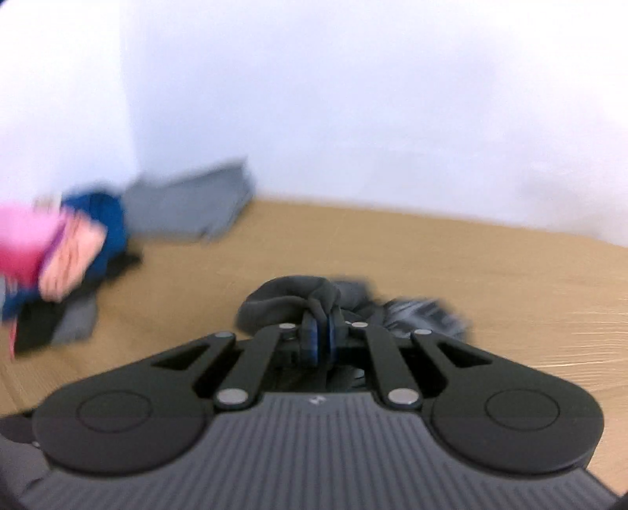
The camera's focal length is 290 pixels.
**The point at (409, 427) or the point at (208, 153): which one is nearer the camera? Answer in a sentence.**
From the camera's viewpoint, the closer of the point at (409, 427) and the point at (208, 153) is the point at (409, 427).

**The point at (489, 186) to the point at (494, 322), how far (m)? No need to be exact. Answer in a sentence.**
The distance of the point at (489, 186) from the point at (494, 322) is about 0.33 metres.

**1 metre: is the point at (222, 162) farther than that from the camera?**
No.

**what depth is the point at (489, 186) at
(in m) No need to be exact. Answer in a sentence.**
The range from the camera to the point at (489, 186) is 0.56 metres.

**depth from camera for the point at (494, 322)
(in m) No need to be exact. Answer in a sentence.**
The point at (494, 322) has a depth from the camera of 0.38 metres.

